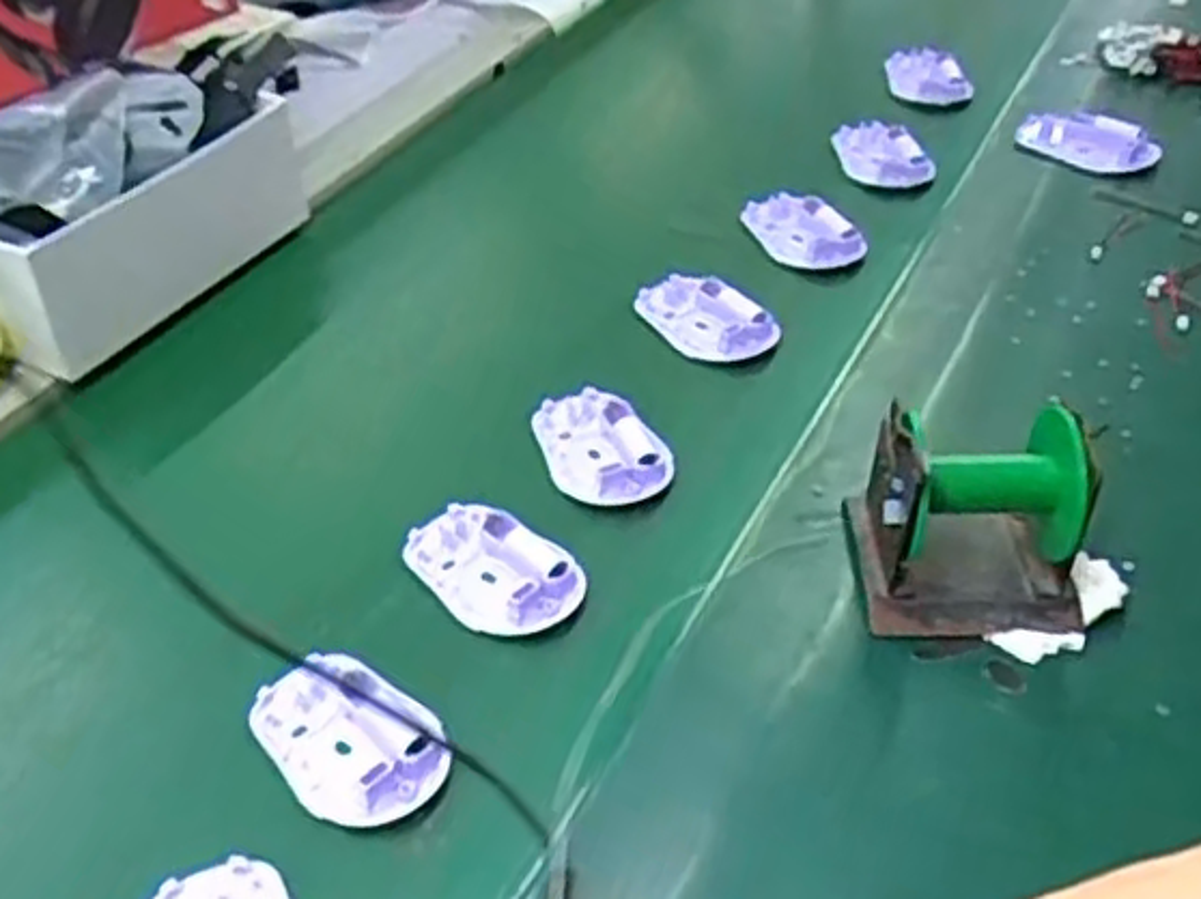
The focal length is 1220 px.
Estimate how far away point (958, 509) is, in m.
0.52
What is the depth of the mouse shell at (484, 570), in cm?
57.8
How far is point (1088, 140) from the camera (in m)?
0.84
